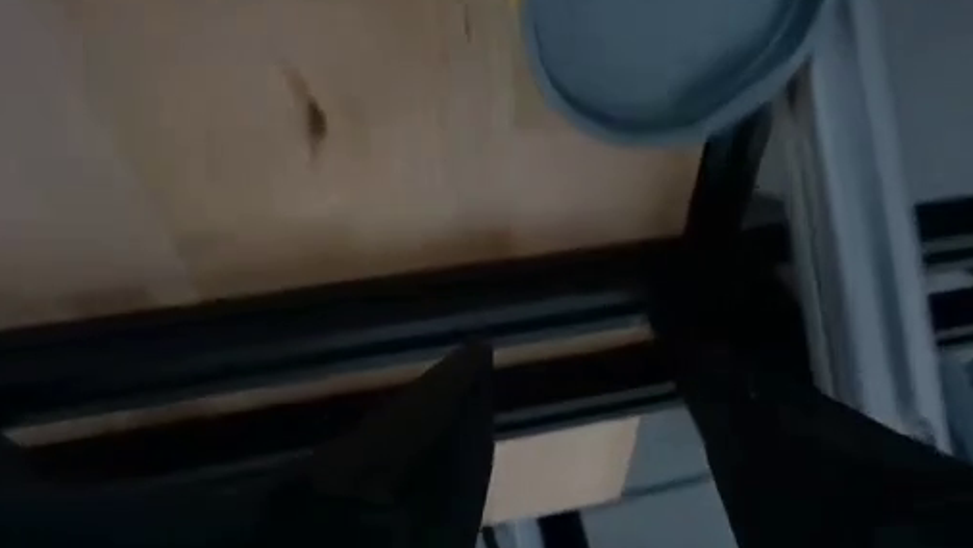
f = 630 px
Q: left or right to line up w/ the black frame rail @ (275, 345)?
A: Left.
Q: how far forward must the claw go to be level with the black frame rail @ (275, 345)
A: 3.2 in.
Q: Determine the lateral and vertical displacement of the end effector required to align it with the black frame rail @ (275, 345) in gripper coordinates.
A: 3.8 in left, then 1.4 in down.
